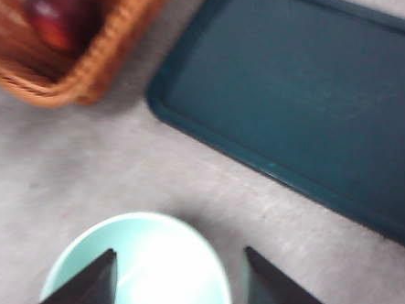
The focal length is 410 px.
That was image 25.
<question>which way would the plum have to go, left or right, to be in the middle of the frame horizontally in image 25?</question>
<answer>right</answer>
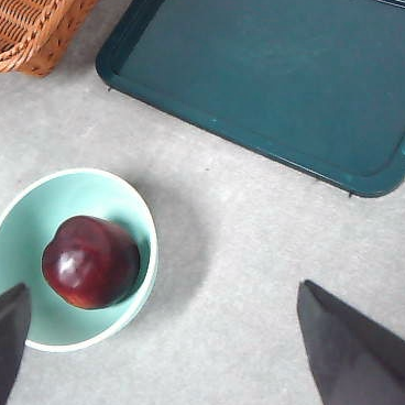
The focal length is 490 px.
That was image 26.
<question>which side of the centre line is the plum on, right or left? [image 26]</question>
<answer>left</answer>
